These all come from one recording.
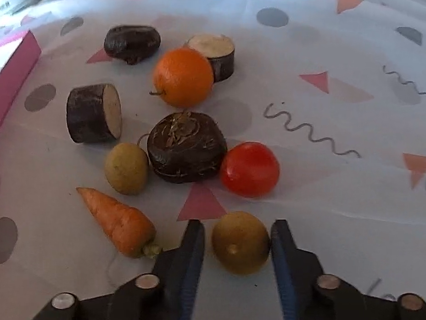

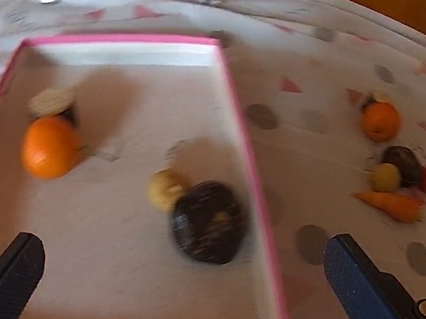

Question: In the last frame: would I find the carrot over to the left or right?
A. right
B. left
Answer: A. right

